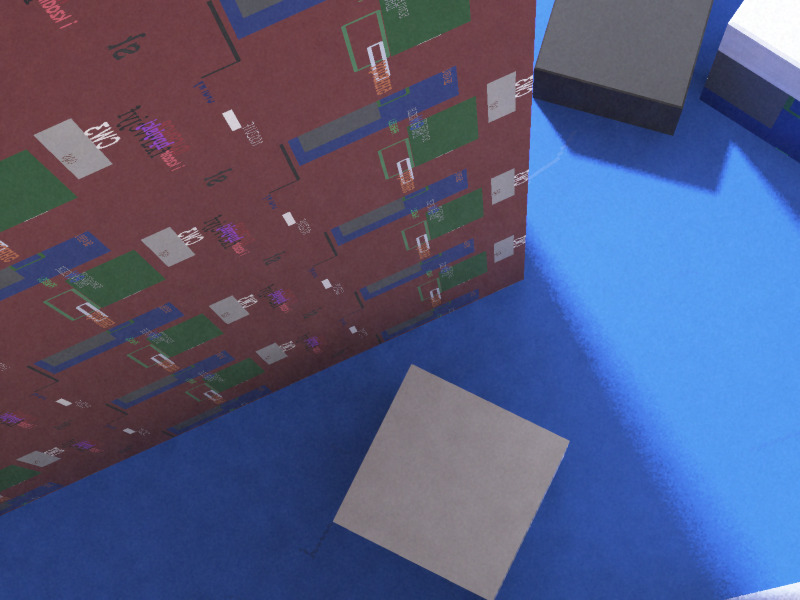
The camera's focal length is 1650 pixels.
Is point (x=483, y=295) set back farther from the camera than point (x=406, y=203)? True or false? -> True
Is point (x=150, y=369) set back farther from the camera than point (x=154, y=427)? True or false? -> False
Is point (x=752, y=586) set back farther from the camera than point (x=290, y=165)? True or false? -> True
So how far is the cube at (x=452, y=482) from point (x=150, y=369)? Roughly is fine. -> 3 inches
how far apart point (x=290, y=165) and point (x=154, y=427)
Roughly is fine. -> 6 inches
